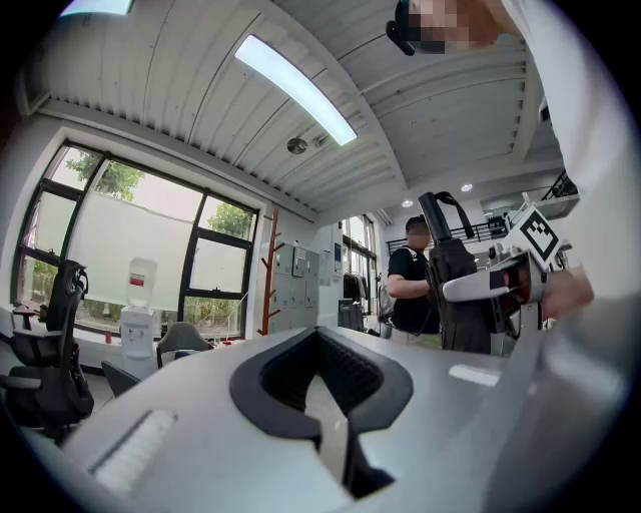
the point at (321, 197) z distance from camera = 2.8 meters
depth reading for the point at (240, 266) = 2.3 meters
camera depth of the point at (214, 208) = 2.0 meters
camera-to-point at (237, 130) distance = 1.4 meters
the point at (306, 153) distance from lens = 1.8 meters
